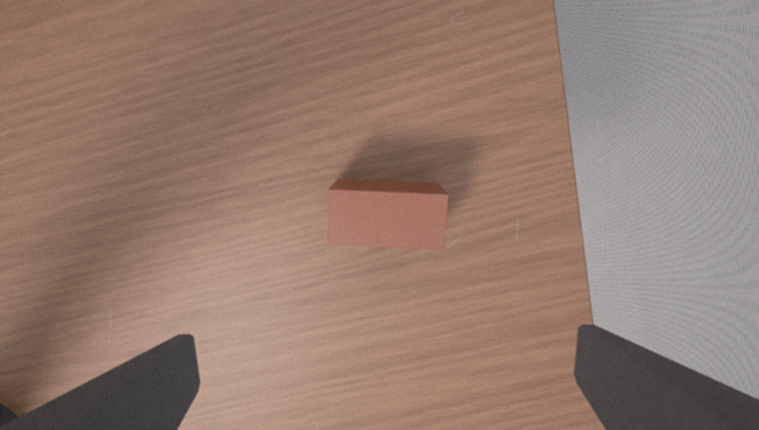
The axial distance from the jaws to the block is 16.7 cm.
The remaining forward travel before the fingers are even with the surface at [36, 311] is 22.3 cm.
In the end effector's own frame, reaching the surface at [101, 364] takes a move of 25.1 cm to the left, 15.2 cm down and 22.3 cm forward.
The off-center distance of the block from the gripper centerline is 0.4 cm to the right.
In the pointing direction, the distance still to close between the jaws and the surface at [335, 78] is 21.8 cm.
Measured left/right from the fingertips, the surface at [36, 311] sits 30.0 cm to the left.
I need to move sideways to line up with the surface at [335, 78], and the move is 3.5 cm to the left.
